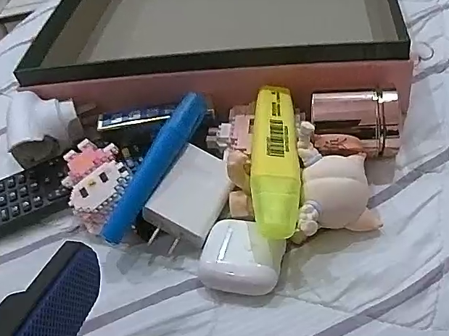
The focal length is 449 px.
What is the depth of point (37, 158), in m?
0.276
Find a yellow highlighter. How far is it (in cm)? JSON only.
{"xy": [272, 161], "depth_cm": 23.5}
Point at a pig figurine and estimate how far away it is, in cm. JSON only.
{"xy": [339, 187], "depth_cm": 22.9}
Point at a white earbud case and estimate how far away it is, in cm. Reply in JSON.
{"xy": [237, 257], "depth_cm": 22.0}
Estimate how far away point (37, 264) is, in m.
0.238
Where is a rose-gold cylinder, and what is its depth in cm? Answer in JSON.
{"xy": [357, 116], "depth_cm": 25.9}
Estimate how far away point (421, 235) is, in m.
0.234
